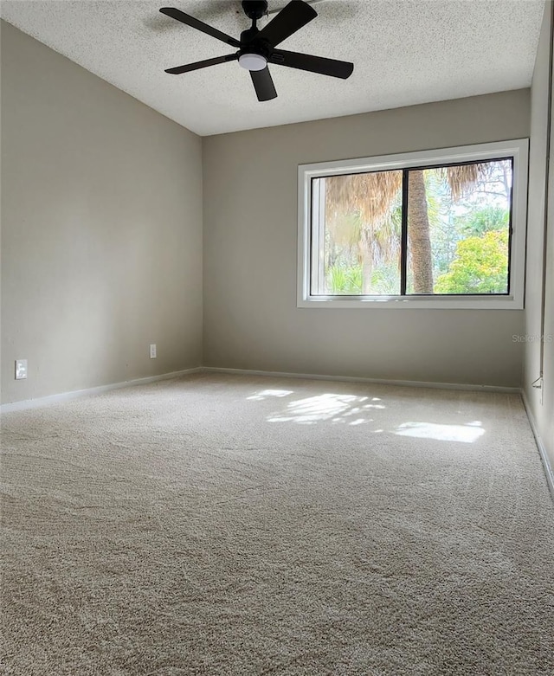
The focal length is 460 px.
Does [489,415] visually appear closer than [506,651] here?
No

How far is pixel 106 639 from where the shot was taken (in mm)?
895

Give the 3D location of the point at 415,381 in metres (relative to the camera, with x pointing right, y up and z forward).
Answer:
(1.20, -0.38, 3.96)

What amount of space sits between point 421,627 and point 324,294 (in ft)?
12.0

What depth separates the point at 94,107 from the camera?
11.2ft

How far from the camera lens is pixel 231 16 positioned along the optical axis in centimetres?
272

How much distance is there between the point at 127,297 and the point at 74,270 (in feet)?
1.88

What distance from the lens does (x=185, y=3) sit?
262 cm

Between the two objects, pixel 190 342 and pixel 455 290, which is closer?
pixel 455 290

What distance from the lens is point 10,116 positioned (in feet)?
9.23

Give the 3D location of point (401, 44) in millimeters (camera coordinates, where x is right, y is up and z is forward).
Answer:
(812, 1918, 2975)

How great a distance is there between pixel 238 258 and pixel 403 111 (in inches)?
78.8

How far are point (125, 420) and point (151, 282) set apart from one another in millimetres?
1749

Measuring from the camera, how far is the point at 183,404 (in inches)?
122

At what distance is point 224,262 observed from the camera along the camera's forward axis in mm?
4688

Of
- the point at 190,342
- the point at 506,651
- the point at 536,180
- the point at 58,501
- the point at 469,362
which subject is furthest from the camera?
the point at 190,342

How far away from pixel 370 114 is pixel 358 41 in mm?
1123

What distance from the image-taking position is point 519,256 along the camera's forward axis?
141 inches

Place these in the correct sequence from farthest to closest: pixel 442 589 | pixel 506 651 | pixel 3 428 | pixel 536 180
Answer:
pixel 536 180 > pixel 3 428 > pixel 442 589 > pixel 506 651

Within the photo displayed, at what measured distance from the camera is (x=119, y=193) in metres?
3.68

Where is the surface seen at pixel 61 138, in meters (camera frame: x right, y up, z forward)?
(-1.50, 1.39, 3.15)

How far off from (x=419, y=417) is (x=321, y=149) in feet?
8.91
